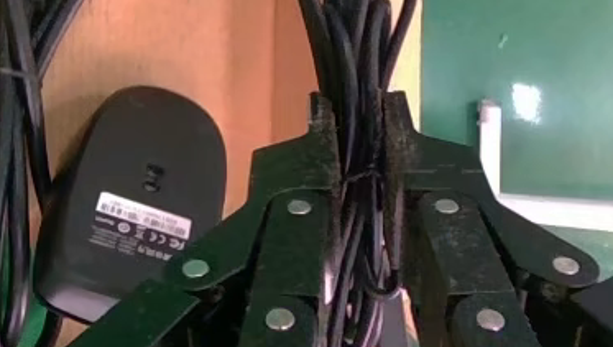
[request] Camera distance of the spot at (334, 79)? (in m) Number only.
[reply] 0.151
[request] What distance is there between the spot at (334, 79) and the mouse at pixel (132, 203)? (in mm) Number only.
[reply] 130
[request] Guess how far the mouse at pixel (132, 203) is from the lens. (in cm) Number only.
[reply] 25.8
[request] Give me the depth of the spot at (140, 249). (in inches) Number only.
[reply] 10.1
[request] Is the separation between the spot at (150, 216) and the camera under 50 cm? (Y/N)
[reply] Y
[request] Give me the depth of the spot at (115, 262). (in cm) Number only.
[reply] 24.8
